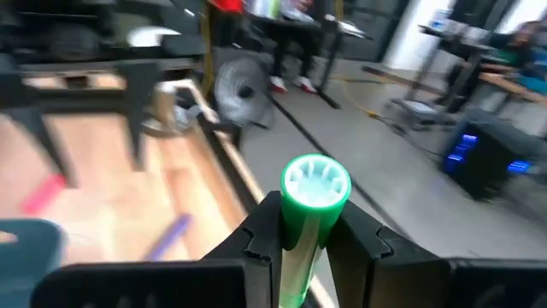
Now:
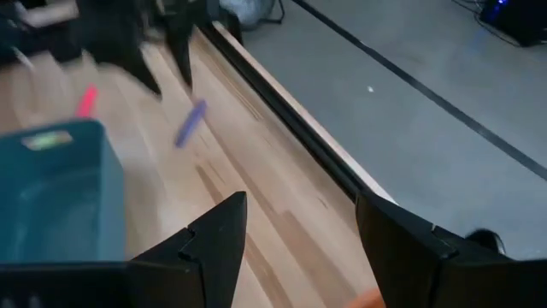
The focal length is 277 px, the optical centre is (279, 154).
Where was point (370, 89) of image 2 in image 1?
hidden
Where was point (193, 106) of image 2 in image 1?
[174, 217]
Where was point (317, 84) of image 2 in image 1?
hidden
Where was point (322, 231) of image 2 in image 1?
out of view
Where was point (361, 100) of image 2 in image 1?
hidden
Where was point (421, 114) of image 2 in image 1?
hidden
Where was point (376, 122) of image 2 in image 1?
hidden
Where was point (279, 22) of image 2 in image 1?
[267, 128]
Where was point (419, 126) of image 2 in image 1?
hidden
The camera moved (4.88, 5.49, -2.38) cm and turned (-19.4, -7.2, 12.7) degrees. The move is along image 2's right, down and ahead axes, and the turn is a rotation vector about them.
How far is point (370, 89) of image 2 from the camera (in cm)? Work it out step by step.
In image 1: hidden, so can't triangulate
Depth by eye ≈ 176.4 cm
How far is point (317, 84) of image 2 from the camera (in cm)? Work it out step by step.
In image 1: hidden, so can't triangulate
Depth by eye ≈ 179.1 cm
